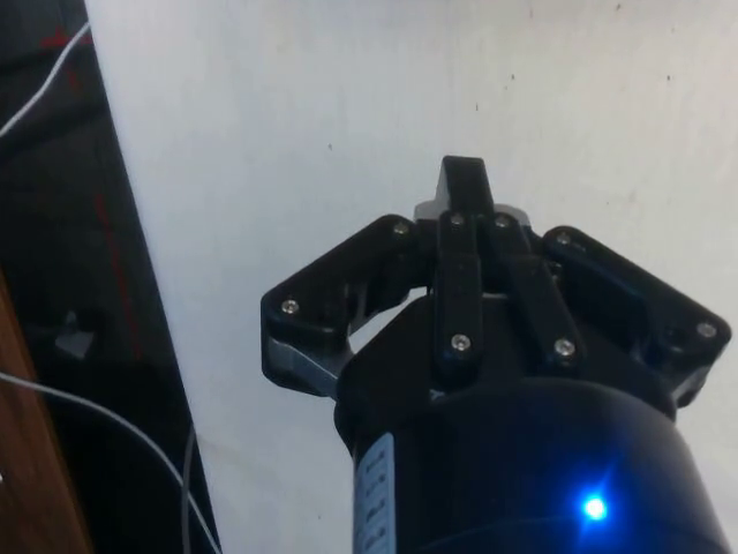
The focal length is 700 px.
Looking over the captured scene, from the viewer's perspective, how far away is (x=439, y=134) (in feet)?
1.722

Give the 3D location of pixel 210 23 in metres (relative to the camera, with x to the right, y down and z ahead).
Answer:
(-0.119, -0.196, 0.522)

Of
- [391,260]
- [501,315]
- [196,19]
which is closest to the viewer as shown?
[501,315]

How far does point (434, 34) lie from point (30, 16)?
1269 millimetres

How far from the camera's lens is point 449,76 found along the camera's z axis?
50.3 centimetres

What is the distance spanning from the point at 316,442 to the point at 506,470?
0.616 meters

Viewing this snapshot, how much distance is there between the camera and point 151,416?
2.021 metres

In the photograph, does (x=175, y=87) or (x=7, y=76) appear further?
(x=7, y=76)

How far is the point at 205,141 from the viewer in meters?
0.569

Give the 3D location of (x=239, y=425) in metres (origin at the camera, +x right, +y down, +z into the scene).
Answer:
(-0.135, 0.139, 0.721)

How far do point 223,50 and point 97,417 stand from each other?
5.739ft

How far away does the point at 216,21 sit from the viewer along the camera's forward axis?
520 mm

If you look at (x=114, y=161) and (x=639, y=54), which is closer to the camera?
(x=639, y=54)

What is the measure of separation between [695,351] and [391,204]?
0.422 meters

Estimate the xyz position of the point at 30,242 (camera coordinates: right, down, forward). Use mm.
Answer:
(-875, -119, 1819)

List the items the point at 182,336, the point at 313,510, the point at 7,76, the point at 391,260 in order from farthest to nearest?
the point at 7,76, the point at 313,510, the point at 182,336, the point at 391,260

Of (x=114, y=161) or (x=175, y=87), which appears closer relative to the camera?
(x=175, y=87)

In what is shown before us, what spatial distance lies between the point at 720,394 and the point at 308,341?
0.526 m

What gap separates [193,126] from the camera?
1.854 ft

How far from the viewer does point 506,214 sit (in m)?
0.185

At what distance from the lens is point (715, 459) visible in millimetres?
613

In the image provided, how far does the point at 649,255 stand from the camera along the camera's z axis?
53.7cm

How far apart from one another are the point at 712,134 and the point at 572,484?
44.9 centimetres
